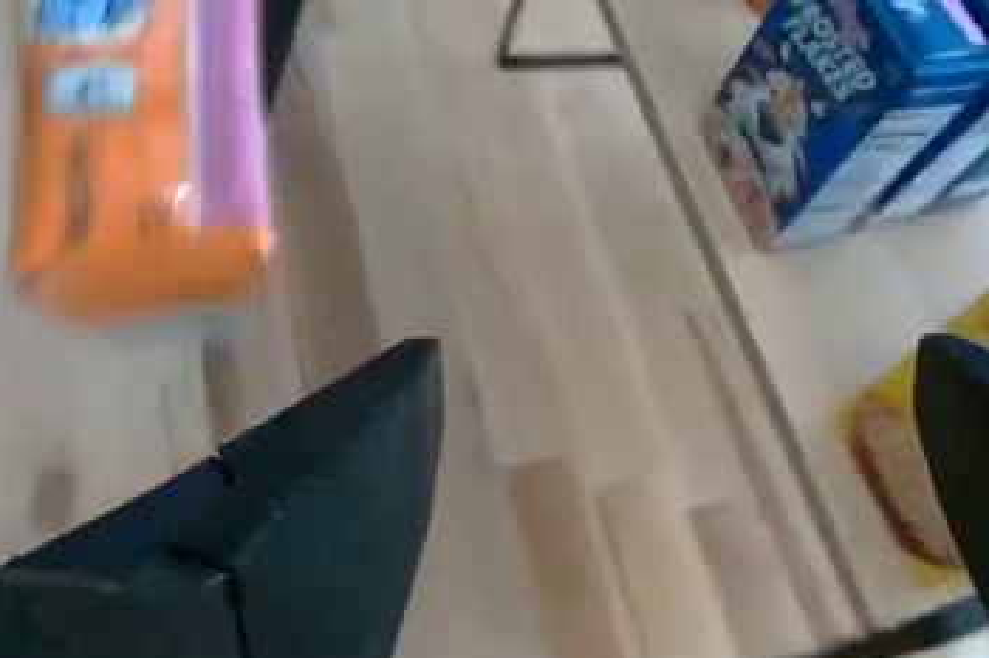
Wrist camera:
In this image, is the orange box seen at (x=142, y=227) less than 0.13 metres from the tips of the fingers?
Yes.
